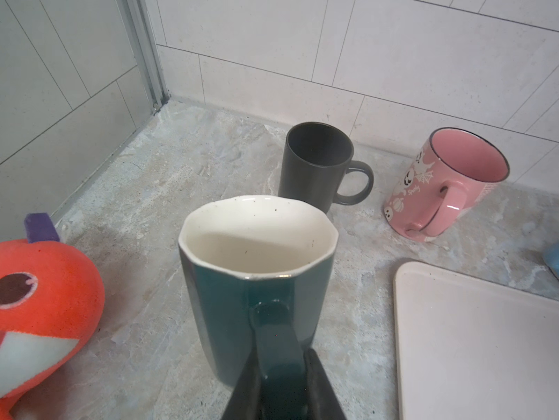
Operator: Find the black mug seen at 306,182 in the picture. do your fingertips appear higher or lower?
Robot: lower
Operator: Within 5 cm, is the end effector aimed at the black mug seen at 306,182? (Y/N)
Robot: Y
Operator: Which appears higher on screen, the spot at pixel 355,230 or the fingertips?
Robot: the spot at pixel 355,230
